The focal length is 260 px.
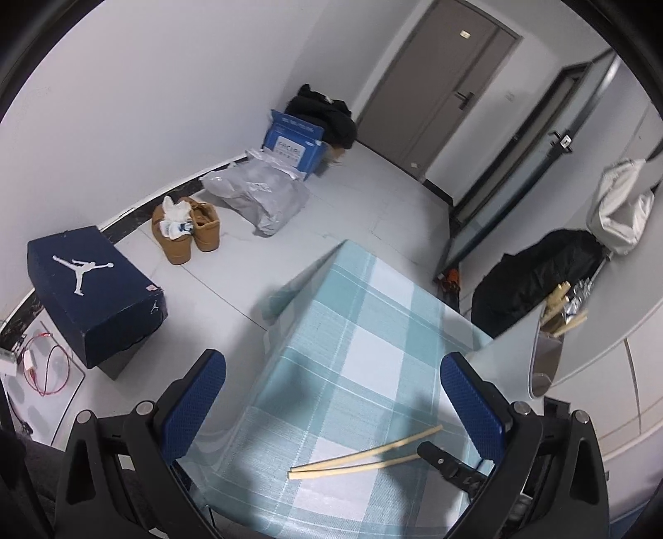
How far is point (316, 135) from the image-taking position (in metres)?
1.031

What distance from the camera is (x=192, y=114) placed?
0.594m

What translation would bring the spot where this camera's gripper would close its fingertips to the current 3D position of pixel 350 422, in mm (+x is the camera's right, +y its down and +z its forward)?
(21, 101, 91)

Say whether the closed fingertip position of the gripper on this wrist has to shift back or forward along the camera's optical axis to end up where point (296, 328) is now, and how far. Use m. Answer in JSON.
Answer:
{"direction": "forward", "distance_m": 0.130}

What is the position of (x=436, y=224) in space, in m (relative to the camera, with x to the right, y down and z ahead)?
(0.803, -0.439, 1.769)

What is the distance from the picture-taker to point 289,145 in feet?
3.676

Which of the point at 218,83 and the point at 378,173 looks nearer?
the point at 218,83

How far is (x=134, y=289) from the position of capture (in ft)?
1.424

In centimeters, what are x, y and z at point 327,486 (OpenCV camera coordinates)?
(-0.2, 17.9, 17.2)

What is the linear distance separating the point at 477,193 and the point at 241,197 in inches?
74.79

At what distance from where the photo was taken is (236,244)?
83.2 cm

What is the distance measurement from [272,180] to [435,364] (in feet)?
2.862

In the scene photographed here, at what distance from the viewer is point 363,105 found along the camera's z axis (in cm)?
199.1

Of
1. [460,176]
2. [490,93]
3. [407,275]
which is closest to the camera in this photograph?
[407,275]

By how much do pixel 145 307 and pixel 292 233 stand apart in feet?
2.147

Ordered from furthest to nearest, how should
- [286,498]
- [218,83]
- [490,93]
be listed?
[490,93], [218,83], [286,498]

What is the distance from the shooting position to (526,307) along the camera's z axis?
525 millimetres

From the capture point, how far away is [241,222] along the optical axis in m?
0.903

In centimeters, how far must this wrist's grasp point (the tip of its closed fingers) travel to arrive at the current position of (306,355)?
12.4

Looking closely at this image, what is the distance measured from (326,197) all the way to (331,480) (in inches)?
49.60

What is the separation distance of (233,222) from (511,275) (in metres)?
0.961

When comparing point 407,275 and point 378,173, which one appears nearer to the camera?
point 407,275

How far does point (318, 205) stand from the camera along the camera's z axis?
1200mm

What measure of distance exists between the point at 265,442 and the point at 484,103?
263.2cm

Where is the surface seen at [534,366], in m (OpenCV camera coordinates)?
(0.300, 0.122, 0.269)

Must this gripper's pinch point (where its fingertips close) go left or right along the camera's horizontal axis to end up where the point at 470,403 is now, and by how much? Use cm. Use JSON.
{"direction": "right", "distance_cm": 5.2}

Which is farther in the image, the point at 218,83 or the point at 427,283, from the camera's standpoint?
the point at 427,283
